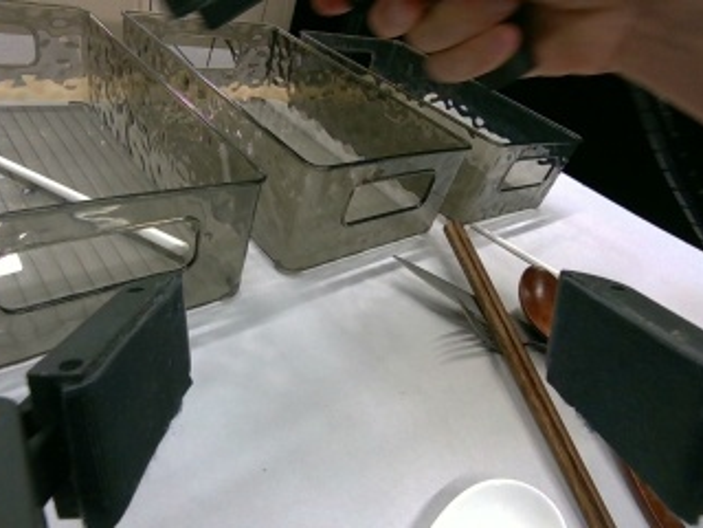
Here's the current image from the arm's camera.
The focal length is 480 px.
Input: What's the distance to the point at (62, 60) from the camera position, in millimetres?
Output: 363 millimetres
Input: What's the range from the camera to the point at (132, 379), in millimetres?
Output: 69 millimetres
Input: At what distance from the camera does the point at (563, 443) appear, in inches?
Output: 9.4 inches
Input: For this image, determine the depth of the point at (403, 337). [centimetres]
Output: 28.1 centimetres
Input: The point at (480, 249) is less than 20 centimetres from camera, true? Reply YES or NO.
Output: NO
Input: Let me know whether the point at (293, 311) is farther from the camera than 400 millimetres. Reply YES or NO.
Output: NO
